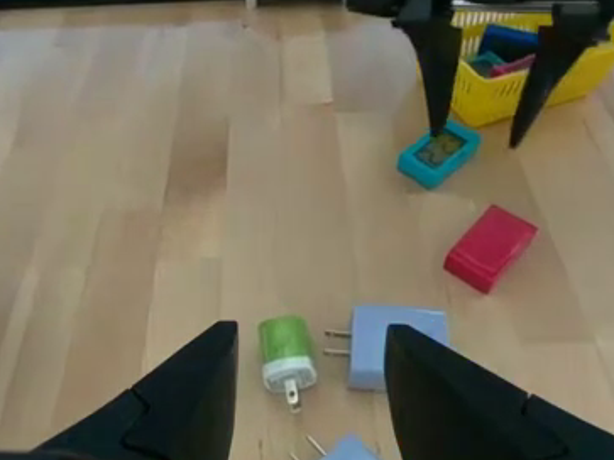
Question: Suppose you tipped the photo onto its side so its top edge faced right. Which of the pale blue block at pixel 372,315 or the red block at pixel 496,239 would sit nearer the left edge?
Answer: The pale blue block.

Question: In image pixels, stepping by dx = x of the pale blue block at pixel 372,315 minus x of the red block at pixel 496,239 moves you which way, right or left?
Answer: Left.

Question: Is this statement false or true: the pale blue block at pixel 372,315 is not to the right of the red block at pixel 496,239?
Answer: True.

